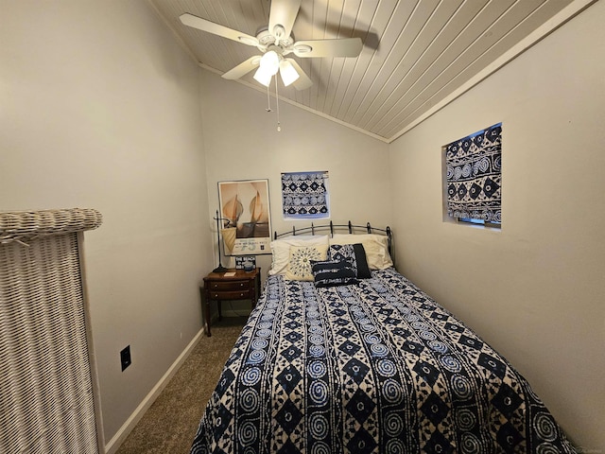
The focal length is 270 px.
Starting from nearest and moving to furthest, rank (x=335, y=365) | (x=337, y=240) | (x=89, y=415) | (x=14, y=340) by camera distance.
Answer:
1. (x=14, y=340)
2. (x=89, y=415)
3. (x=335, y=365)
4. (x=337, y=240)

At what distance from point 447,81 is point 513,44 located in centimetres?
49

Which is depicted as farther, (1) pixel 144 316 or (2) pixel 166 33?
(2) pixel 166 33

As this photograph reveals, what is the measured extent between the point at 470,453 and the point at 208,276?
2.63 metres

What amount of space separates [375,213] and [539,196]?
82.4 inches

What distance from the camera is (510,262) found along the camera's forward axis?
1.54 m

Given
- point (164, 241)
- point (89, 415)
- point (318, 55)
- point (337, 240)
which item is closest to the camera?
point (89, 415)

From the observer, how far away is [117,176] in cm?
170

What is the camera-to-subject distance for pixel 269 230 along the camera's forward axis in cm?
338

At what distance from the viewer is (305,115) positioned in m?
3.28

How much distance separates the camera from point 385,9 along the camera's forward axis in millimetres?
1399

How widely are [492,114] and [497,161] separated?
28 centimetres

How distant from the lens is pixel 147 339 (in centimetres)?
196

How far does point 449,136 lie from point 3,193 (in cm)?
262

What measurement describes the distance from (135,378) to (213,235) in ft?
5.94

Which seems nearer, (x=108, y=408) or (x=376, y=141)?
(x=108, y=408)

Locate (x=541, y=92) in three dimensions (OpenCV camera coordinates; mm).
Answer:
(1143, -645, 1271)

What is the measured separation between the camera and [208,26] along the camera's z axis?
155cm

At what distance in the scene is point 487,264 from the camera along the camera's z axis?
173cm

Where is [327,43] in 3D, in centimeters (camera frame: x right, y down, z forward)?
(14, -105, 153)

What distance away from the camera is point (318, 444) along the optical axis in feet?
3.91

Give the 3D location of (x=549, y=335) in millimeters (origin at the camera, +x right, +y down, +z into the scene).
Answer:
(1225, 536, 1314)

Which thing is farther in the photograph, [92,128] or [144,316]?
[144,316]
